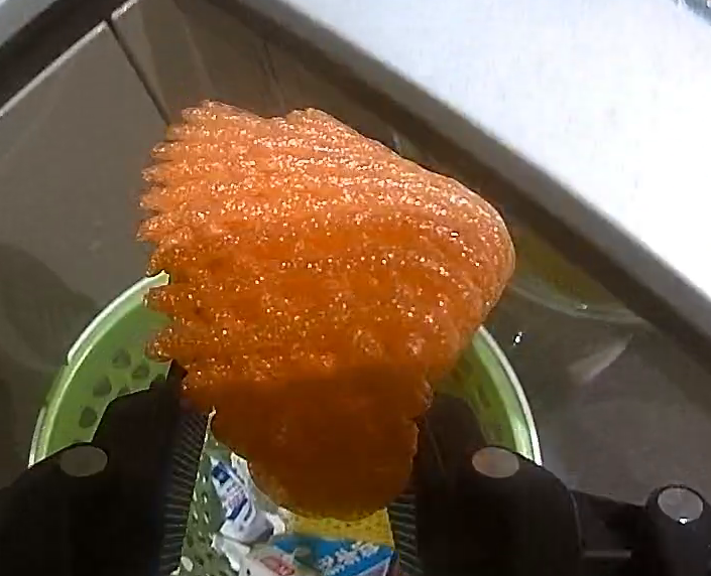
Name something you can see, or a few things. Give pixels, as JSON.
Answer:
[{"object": "orange foam net", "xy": [322, 292]}]

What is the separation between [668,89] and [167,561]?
7.24 inches

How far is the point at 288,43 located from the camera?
0.808ft

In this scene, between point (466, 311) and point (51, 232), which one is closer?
point (466, 311)

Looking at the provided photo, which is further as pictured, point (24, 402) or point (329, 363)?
point (24, 402)

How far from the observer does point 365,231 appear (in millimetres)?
99

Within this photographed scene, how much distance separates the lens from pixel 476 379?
31.6 cm

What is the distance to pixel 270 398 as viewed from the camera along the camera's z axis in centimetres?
8.9

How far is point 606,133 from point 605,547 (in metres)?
0.129

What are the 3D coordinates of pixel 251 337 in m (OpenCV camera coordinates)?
(-0.015, 0.008, 0.091)

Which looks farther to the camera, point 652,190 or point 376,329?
point 652,190

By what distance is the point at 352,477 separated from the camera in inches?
3.54

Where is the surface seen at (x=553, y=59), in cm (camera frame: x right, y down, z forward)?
(6.3, -6.9, 17.9)

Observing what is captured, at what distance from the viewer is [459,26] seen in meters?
0.186

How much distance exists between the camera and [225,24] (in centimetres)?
27.9

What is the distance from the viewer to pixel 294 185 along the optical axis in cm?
10.4

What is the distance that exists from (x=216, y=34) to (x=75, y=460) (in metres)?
0.271

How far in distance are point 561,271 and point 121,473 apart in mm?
186
